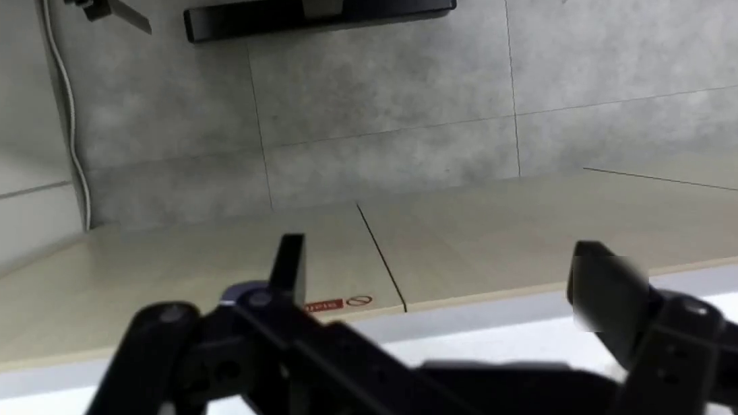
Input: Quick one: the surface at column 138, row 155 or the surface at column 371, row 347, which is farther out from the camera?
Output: The surface at column 138, row 155.
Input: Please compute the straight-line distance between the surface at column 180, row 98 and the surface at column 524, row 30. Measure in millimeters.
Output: 811 millimeters.
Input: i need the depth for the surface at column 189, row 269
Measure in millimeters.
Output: 634 millimeters.
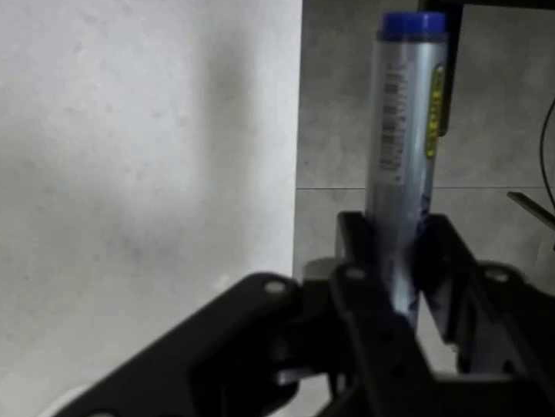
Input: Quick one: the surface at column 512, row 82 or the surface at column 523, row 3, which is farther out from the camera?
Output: The surface at column 512, row 82.
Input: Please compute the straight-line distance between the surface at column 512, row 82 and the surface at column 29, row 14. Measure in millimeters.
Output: 1140 millimeters.
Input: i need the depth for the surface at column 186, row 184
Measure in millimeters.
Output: 240 millimeters.
